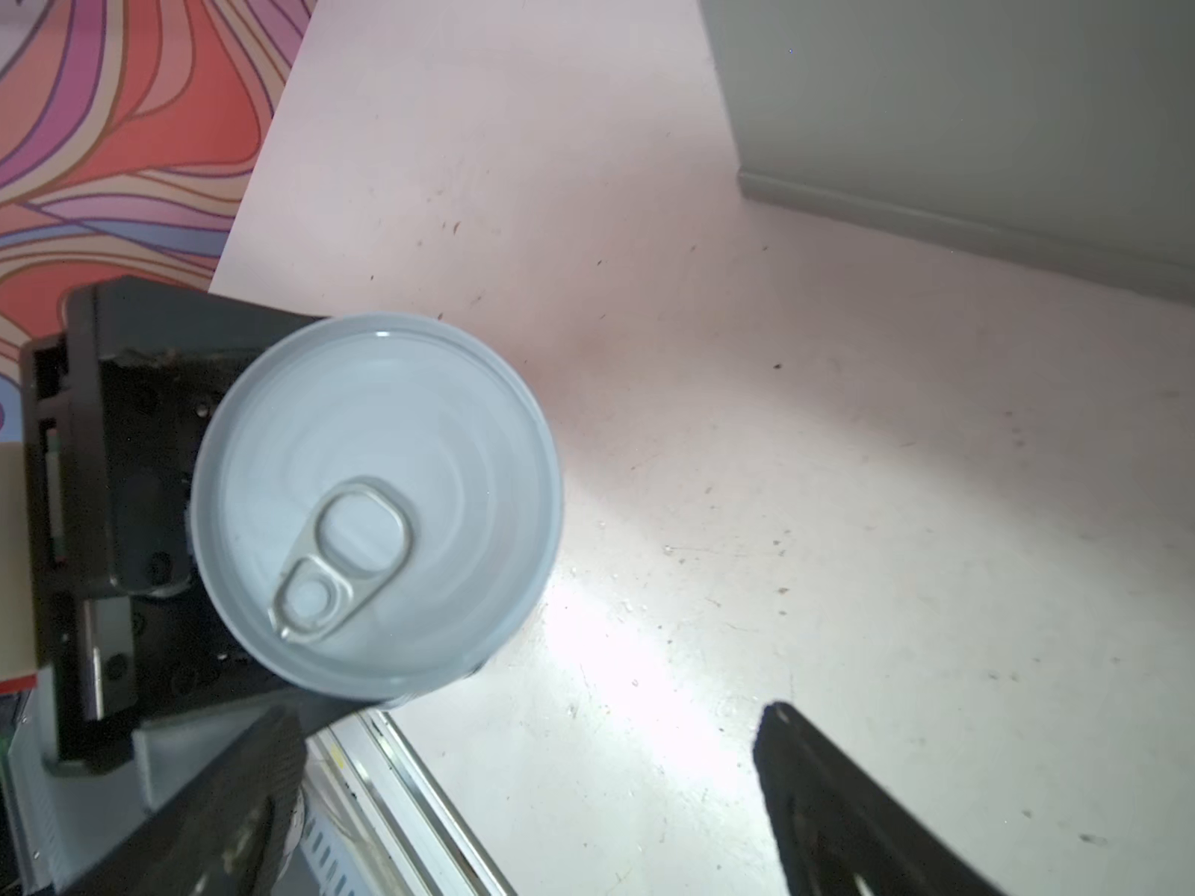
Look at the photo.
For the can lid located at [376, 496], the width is 7.5 cm.
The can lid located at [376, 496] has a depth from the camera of 10.7 cm.
